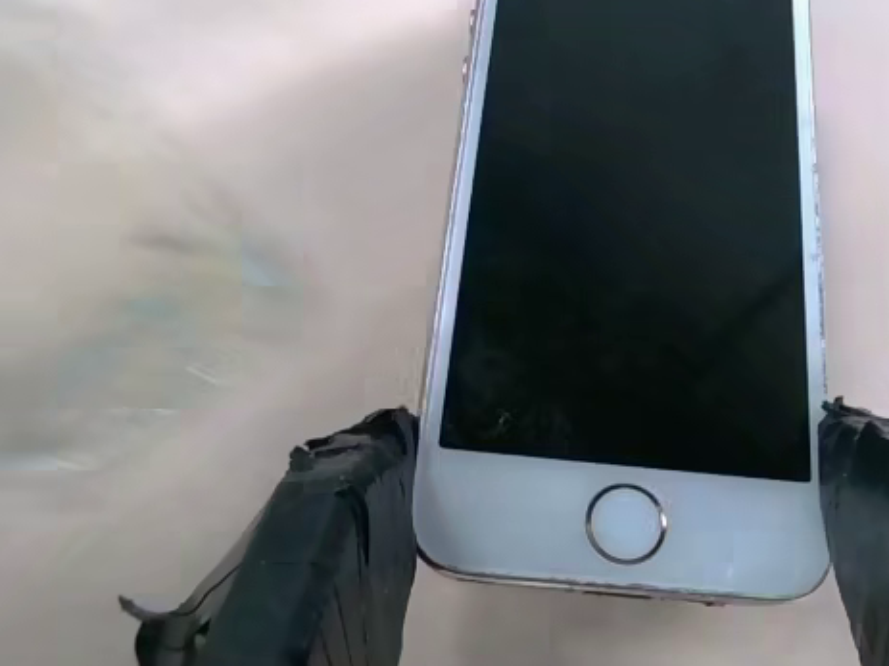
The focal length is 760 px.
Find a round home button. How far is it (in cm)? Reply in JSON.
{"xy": [628, 523], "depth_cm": 9.7}
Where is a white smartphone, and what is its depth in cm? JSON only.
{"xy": [623, 402], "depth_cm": 10.2}
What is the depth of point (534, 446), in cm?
9.9
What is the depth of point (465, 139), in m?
0.116
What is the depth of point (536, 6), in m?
0.123
